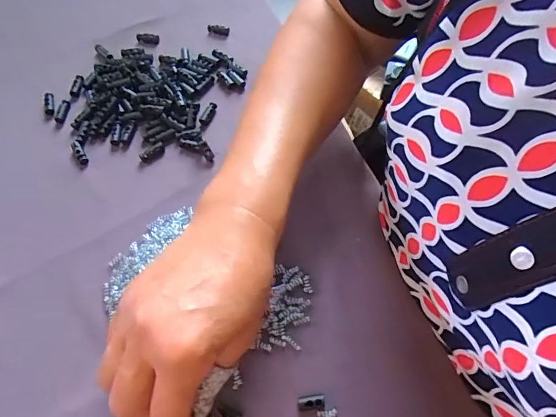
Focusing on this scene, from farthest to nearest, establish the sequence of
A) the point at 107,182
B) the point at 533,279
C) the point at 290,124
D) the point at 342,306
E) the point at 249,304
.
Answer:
the point at 107,182 → the point at 342,306 → the point at 290,124 → the point at 249,304 → the point at 533,279

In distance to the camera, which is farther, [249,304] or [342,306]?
[342,306]

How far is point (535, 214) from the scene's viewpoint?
18.7 cm

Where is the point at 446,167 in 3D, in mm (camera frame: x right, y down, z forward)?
(89, -22, 214)

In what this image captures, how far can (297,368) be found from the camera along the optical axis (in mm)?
293

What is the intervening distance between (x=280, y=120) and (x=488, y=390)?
0.221 metres

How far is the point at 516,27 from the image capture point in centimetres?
18.1

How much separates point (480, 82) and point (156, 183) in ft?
0.900

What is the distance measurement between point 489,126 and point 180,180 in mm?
261

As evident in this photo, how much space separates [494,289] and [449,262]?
31mm

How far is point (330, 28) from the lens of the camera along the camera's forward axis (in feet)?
0.939

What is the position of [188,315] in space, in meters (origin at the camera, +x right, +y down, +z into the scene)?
(-0.045, 0.054, 0.203)

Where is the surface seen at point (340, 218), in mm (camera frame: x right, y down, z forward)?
(54, 9, 350)

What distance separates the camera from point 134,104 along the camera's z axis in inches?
15.71

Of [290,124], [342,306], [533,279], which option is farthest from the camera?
[342,306]

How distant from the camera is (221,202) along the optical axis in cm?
24.3

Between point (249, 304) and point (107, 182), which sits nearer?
point (249, 304)

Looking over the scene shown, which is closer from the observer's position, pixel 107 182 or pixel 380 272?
pixel 380 272

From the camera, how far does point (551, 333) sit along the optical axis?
0.178 m

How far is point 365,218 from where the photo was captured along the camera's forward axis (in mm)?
345

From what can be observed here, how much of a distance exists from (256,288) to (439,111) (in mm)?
139

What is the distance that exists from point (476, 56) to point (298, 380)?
0.234 m

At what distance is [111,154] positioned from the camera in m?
0.384
